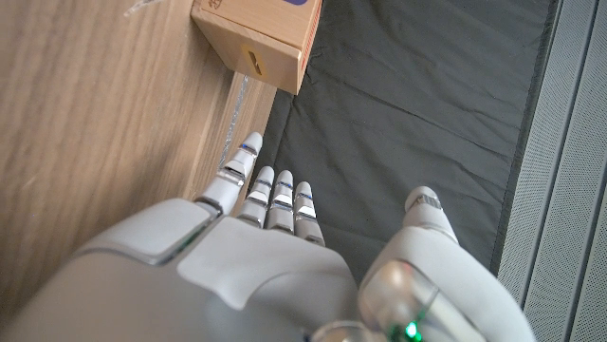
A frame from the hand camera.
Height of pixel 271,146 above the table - 23 mm
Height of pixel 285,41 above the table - 73 mm
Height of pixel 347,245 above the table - 311 mm
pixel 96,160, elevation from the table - 0 mm
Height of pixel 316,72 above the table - 85 mm
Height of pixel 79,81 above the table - 0 mm
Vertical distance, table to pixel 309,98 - 86 mm
